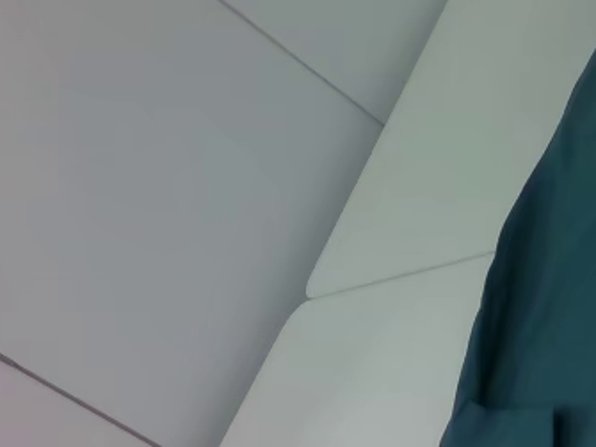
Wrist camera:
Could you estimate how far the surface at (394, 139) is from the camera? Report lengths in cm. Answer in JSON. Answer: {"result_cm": 103.4}
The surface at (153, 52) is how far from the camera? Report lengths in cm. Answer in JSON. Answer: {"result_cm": 102.4}
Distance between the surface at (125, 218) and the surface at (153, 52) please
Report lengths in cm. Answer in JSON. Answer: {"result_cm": 15.9}
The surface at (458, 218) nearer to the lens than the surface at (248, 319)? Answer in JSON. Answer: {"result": true}
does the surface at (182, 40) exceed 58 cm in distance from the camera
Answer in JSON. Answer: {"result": true}
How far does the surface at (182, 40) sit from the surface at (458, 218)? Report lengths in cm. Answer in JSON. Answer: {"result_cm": 36.9}
